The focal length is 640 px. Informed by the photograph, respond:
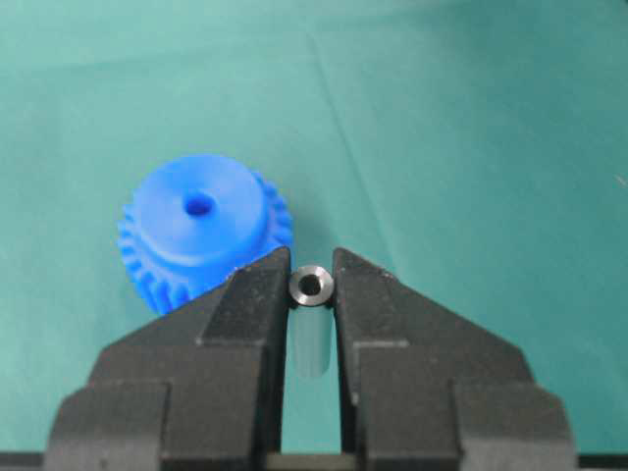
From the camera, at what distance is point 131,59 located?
40.0cm

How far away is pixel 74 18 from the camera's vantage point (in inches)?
16.66

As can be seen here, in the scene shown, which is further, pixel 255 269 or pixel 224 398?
pixel 255 269

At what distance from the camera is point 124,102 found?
0.38m

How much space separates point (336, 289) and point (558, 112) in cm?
28.9

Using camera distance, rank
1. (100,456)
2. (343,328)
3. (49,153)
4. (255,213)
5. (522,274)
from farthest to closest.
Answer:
(49,153), (522,274), (255,213), (343,328), (100,456)

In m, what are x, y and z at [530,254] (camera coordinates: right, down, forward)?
(0.110, 0.005, 0.317)

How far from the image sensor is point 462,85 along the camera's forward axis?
38.6 centimetres

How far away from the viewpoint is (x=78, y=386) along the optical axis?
28.0cm

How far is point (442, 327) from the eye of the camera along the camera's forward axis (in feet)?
0.33

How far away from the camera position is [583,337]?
0.957ft

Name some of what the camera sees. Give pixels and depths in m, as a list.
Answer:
- shaft [312,287]: 0.145 m
- gear [201,246]: 0.268 m

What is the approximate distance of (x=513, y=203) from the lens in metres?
0.34

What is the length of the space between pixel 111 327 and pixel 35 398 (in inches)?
1.72

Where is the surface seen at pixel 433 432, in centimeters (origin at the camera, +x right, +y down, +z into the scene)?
(1.5, 2.3, 7.8)

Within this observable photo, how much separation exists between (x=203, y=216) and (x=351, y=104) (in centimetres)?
14.1

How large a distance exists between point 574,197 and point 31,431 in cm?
28.6

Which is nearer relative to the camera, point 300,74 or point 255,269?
point 255,269
